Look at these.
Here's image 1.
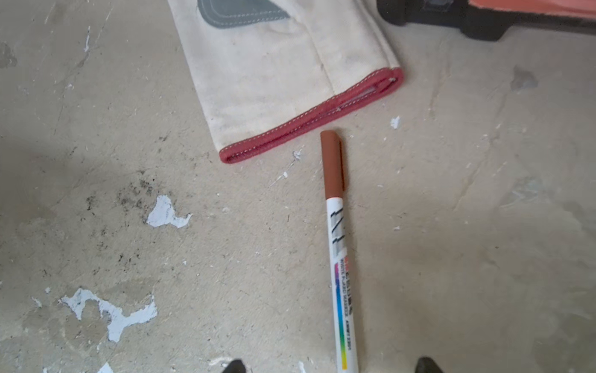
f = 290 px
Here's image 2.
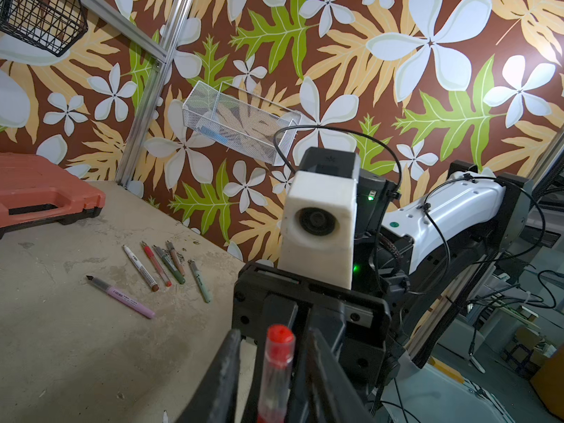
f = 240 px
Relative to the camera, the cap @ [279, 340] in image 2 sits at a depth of 8.0cm.
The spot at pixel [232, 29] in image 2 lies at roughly 66.3cm from the camera.
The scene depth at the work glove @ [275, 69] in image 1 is 20.6cm.
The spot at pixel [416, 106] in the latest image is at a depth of 61.2cm.
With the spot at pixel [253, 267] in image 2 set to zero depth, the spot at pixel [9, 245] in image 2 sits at 17.7cm.
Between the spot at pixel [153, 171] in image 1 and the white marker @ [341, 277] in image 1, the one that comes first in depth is the white marker @ [341, 277] in image 1.
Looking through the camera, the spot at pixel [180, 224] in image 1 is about 19.7cm away.
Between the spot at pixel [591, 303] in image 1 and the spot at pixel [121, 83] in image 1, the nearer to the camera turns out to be the spot at pixel [591, 303] in image 1.
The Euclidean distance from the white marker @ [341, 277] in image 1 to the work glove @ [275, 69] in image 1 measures 13.6cm.
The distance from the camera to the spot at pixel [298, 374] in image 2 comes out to 11.3cm.
